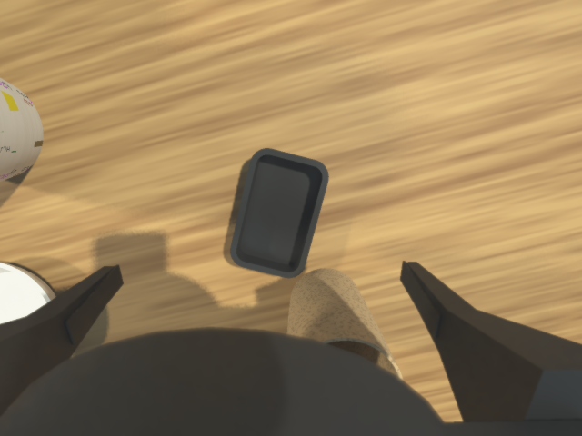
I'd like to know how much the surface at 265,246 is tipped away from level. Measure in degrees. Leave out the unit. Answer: 0
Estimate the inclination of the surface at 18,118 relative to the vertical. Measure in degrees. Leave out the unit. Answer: 12
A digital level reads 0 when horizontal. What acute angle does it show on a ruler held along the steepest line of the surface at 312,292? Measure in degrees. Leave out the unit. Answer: 89
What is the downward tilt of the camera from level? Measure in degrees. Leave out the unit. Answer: 80
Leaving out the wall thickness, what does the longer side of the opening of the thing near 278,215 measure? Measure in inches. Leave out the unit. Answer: 3
